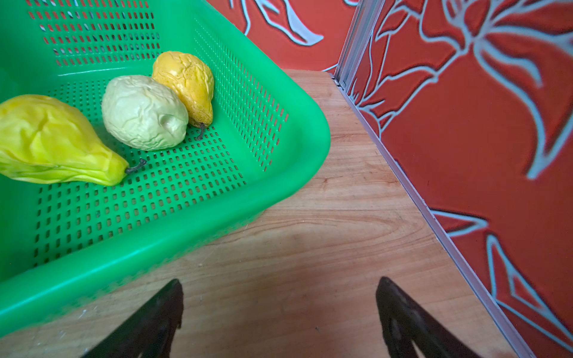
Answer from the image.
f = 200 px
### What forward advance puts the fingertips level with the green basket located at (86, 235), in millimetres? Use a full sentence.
Only counting the approach direction, the green basket located at (86, 235) is forward of the fingertip plane by 58 mm.

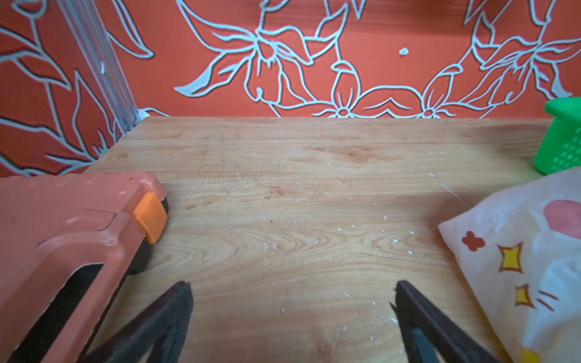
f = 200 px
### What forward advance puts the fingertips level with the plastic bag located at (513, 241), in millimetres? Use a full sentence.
Only counting the approach direction, the plastic bag located at (513, 241) is forward of the fingertip plane by 52 mm.

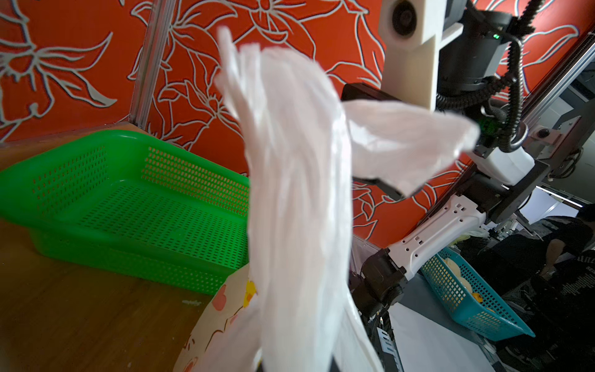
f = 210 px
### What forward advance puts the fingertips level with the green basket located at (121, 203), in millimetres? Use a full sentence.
Only counting the approach direction, the green basket located at (121, 203) is forward of the fingertip plane by 265 mm.

